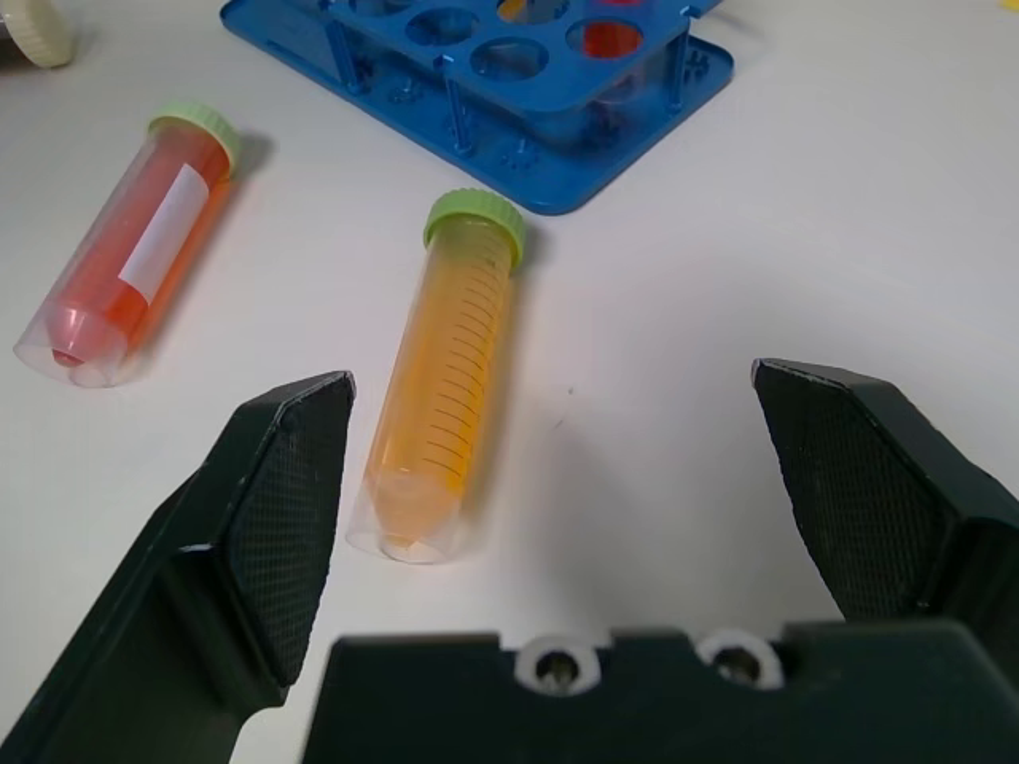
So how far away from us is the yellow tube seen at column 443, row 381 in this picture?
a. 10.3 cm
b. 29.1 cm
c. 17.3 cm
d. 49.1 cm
c.
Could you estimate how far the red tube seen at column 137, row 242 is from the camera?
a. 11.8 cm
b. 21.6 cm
b.
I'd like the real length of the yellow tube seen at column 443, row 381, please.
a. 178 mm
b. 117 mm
b.
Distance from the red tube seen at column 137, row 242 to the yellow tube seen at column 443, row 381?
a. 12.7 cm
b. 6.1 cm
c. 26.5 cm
a.
